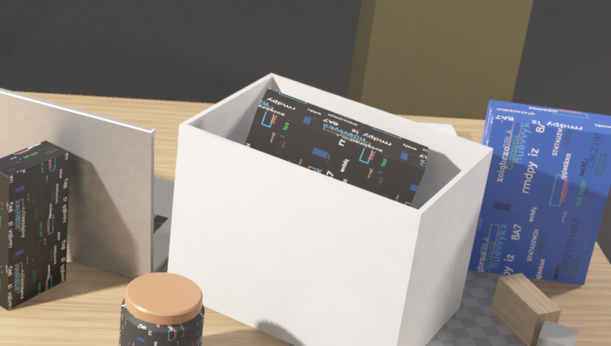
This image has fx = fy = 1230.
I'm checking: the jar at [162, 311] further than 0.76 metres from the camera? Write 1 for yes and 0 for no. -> 1
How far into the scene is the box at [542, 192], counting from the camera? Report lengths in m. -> 1.54
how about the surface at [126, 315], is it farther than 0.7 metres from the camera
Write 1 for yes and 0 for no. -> 1
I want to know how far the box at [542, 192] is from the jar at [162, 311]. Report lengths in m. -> 0.54
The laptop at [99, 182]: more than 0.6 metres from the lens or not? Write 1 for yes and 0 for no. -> 1
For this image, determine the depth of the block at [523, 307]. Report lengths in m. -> 1.46
